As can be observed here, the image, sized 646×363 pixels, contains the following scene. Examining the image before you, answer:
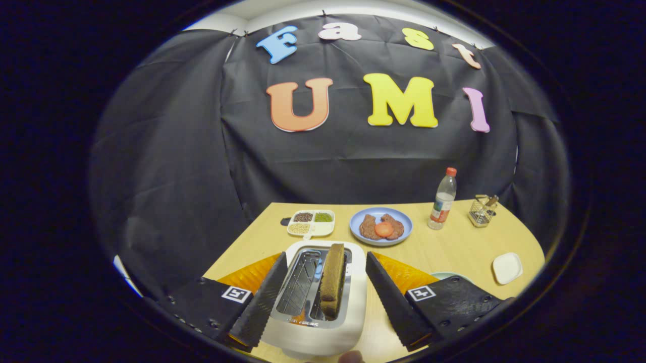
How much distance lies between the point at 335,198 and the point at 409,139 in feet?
1.61

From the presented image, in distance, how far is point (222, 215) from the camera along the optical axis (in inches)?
27.80

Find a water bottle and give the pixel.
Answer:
[443,199]

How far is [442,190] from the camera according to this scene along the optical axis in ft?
1.35

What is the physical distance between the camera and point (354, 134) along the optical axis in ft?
2.31

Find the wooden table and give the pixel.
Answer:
[454, 247]

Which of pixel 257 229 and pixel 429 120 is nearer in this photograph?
pixel 257 229

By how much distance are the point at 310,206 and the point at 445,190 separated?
21.20 inches

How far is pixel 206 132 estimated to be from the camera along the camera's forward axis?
58.7cm

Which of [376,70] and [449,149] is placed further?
[449,149]

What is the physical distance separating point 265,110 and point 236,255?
28.87 inches

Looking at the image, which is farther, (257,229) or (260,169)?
(260,169)

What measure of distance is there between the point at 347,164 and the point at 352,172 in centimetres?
4.9

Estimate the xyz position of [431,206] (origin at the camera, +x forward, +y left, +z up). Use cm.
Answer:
(61.2, -46.2, -11.2)

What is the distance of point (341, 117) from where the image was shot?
26.94 inches

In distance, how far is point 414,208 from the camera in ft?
2.04

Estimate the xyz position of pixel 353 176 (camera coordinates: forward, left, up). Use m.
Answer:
(0.762, -0.121, 0.043)

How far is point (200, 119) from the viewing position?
53.3cm

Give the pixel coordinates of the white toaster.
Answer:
[315, 333]

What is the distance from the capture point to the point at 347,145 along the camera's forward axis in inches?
28.37
